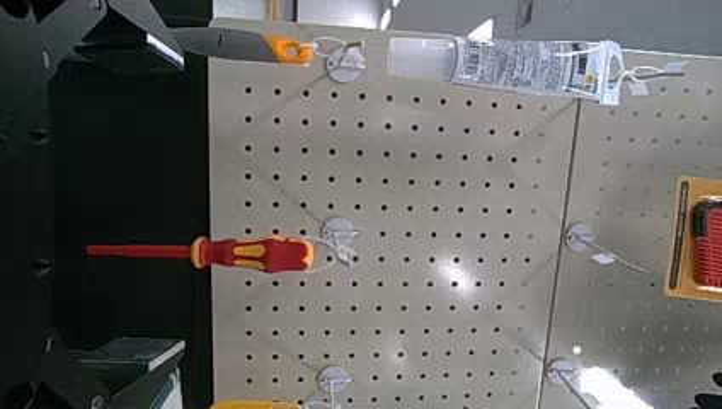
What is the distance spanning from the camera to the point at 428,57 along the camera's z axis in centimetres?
29.4

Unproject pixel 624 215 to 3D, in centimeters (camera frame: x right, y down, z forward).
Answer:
(30.9, 0.8, 43.5)

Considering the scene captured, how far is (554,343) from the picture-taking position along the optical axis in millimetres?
453

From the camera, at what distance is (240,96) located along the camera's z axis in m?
0.372

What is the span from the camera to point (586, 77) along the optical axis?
0.304 meters

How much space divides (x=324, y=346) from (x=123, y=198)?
0.875ft

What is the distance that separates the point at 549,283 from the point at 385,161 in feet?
0.809

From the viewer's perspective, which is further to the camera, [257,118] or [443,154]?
[443,154]

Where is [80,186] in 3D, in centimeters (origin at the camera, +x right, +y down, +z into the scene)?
(-28.6, -2.3, 37.1)

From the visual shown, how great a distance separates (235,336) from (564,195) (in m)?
0.405

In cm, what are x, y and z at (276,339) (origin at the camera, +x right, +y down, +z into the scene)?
(-9.7, 14.7, 41.3)

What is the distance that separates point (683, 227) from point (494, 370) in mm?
254

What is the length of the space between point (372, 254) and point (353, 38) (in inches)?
8.98

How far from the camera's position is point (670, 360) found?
0.474 metres

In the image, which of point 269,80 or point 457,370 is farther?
point 457,370

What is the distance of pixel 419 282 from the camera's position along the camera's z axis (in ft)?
1.380

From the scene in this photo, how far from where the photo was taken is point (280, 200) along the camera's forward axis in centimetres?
39.1

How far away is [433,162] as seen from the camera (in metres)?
0.402

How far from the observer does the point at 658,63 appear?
41.1 cm

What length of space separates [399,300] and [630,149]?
319 mm

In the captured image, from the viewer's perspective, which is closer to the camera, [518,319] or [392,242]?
[392,242]
